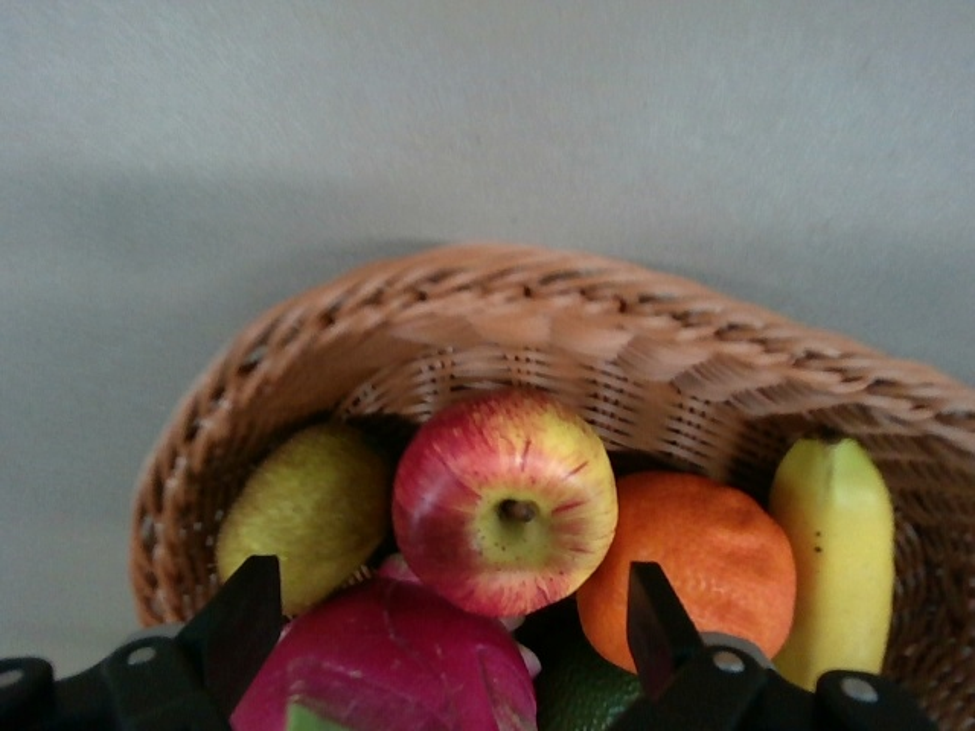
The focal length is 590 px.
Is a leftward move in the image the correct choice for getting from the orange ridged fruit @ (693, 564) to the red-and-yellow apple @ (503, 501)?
Yes.
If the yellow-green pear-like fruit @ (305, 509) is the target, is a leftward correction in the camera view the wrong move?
No.
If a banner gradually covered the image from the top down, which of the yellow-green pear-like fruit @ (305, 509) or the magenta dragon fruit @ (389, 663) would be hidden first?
The yellow-green pear-like fruit.
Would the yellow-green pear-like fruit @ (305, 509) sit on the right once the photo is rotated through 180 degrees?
Yes.
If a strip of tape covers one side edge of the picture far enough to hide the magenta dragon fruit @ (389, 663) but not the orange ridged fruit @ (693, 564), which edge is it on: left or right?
Left.
